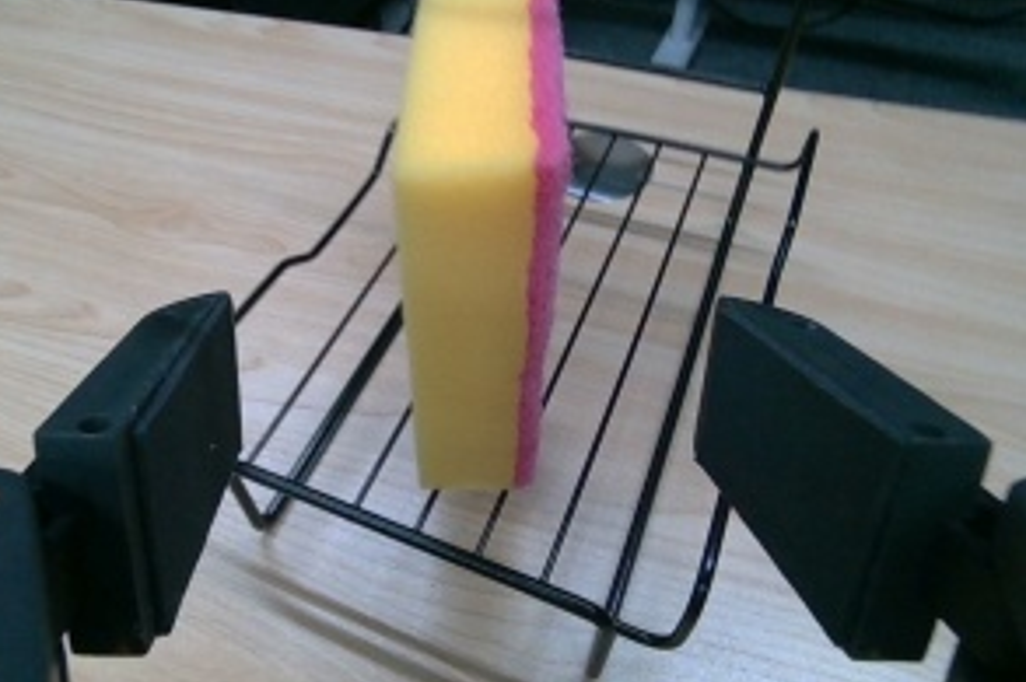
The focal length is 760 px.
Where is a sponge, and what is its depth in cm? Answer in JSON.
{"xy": [477, 169], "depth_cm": 12.7}
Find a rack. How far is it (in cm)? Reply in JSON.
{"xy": [555, 536], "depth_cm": 23.0}
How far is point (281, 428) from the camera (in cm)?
26.6
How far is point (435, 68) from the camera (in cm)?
14.7
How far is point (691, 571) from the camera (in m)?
0.220
